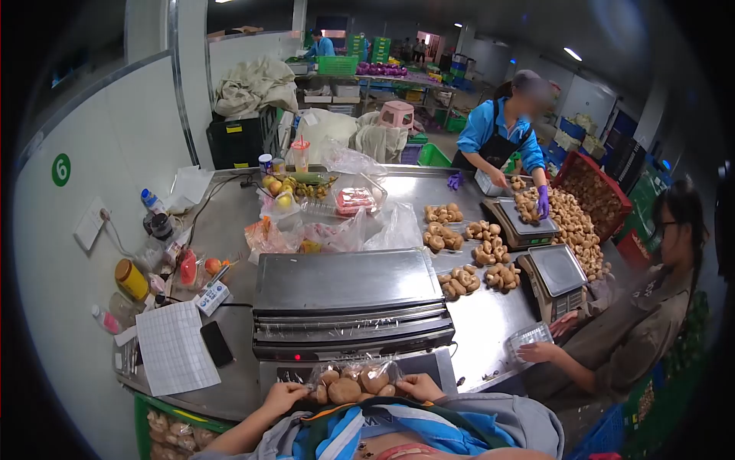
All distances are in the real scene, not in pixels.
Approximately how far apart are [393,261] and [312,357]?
0.34 metres

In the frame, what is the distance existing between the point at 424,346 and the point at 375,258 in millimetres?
274

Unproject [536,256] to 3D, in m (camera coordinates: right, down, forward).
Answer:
(0.725, 0.153, 0.872)

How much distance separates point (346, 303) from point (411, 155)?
6.626 ft

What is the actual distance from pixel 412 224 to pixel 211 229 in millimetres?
891

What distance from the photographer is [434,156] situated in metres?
3.09

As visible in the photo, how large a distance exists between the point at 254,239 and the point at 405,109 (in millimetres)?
1837

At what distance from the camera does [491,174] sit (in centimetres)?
116.0

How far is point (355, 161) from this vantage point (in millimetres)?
1138

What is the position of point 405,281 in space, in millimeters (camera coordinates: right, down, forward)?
(78, 156, 612)

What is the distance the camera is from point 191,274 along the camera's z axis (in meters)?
0.62

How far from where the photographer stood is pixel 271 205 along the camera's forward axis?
934 millimetres

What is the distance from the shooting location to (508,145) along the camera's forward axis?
121.4 centimetres

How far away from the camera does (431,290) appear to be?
1.958ft

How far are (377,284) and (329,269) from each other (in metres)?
0.13

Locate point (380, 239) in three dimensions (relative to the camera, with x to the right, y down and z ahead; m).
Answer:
(0.020, 0.062, 0.892)

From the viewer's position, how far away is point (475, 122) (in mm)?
1156

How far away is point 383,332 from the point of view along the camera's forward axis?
497 millimetres
